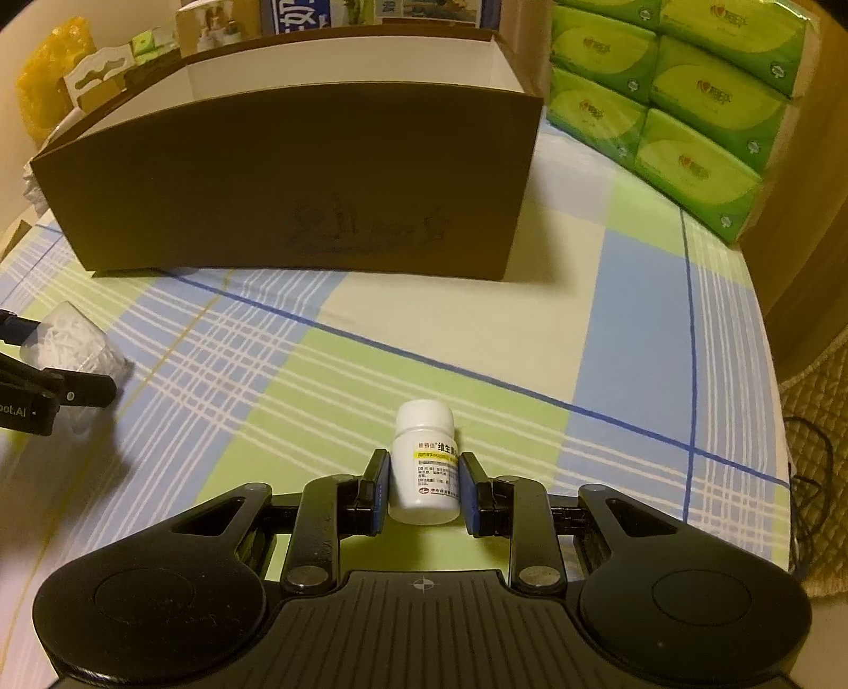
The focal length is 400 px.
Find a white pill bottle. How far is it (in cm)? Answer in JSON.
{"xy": [424, 467], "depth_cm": 12.6}
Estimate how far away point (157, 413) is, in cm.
17.7
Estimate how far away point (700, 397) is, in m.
0.189
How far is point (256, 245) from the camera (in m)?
0.218
